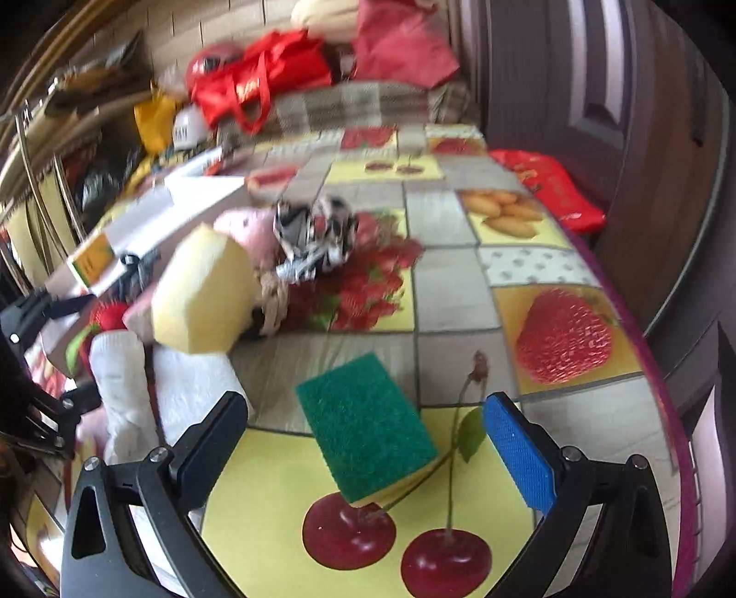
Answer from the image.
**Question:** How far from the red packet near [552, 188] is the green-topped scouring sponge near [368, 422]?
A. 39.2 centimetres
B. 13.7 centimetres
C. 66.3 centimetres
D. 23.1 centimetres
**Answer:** C

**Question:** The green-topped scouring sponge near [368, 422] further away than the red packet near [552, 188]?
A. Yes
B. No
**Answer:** B

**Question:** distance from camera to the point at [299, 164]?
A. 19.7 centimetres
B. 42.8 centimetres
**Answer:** B

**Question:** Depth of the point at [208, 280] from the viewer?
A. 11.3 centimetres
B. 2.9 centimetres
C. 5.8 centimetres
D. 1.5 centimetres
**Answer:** A

